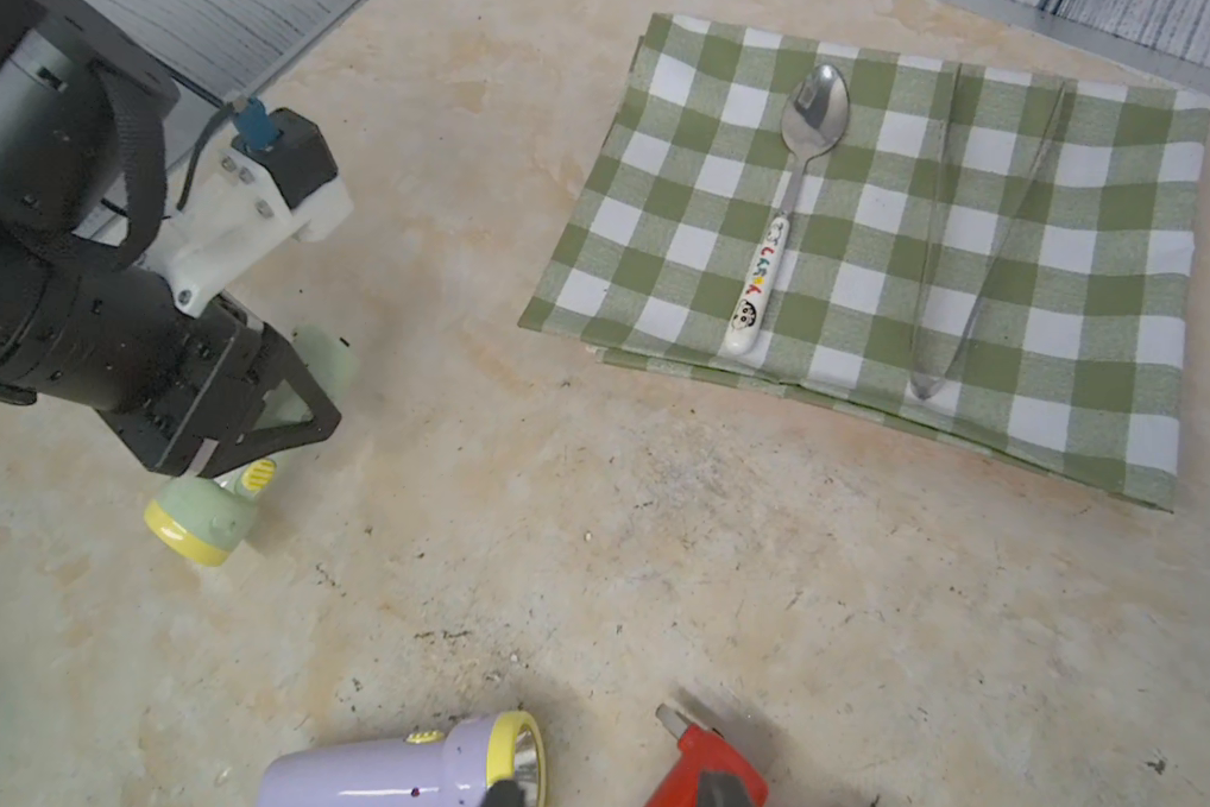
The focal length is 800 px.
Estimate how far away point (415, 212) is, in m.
0.516
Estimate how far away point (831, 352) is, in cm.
40.5
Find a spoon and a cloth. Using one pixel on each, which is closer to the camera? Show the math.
Spoon: at (817, 109), depth ≈ 45.2 cm
Cloth: at (1054, 258), depth ≈ 40.1 cm
Depths: 40.1 < 45.2
Closer to the camera: cloth
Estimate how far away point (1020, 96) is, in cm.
43.5
